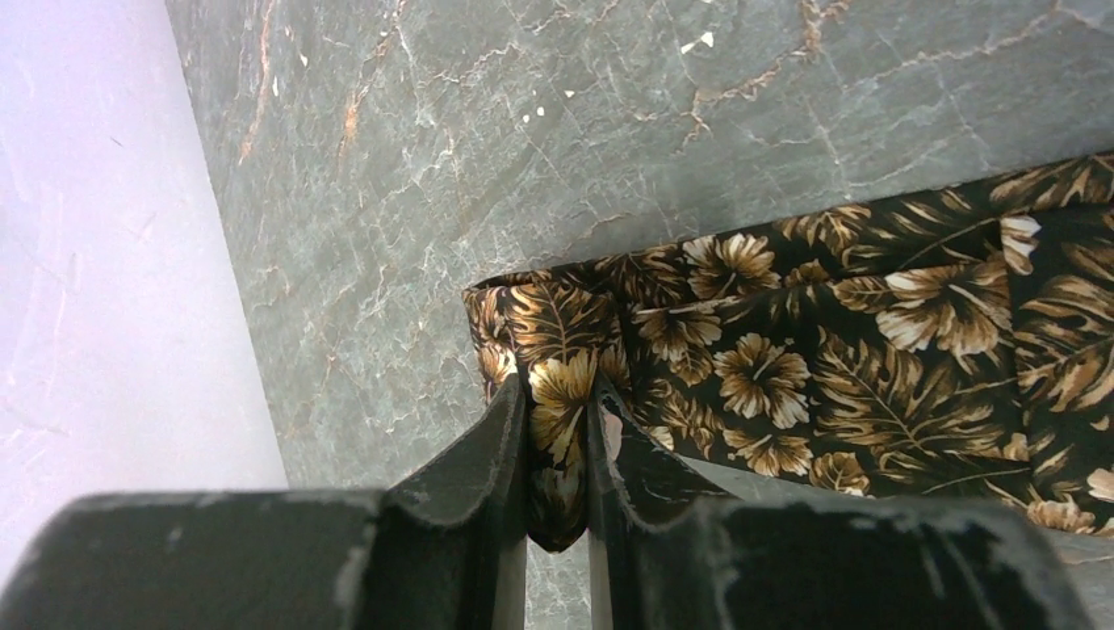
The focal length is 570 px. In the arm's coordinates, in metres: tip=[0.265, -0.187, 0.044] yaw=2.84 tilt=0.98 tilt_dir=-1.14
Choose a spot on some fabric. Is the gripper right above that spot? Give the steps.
Fabric: pixel (857, 348)
Spot straight below the gripper: (635, 361)
Error right in the image: about 0.065 m
Error up in the image: about 0.019 m
Image right, in the arm's axes = (cos(yaw), sin(yaw)) = (cos(2.84), sin(2.84)) = (-0.955, 0.297)
Image up, in the arm's axes = (-sin(yaw), cos(yaw)) = (-0.297, -0.955)
Move = error right * image right + error up * image up = 0.065 * (-0.955, 0.297) + 0.019 * (-0.297, -0.955) = (-0.068, 0.001) m
New position = tip + move = (0.265, -0.187) + (-0.068, 0.001) = (0.197, -0.186) m
Length of the move = sqrt((-0.068)^2 + 0.001^2) = 0.068 m
Lined up (within 0.02 m)? 0.068 >= 0.02, so no
